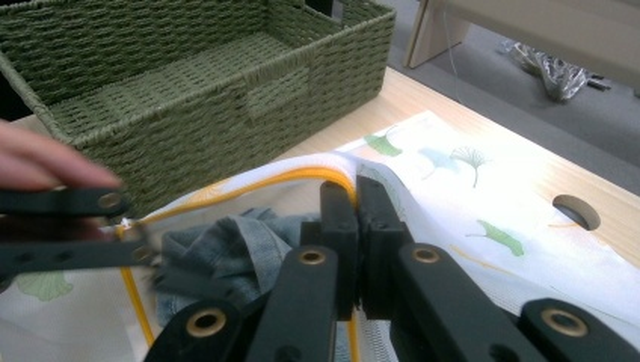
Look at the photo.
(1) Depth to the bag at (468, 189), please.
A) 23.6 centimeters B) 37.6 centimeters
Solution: B
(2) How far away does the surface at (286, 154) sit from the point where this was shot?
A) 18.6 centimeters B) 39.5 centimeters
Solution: B
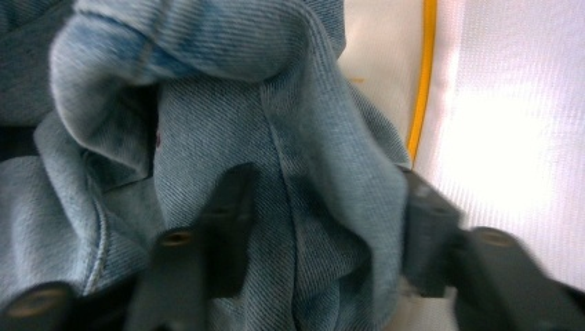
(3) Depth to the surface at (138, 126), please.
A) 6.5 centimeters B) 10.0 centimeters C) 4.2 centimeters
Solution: B
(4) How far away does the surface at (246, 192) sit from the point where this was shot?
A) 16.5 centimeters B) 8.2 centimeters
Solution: B
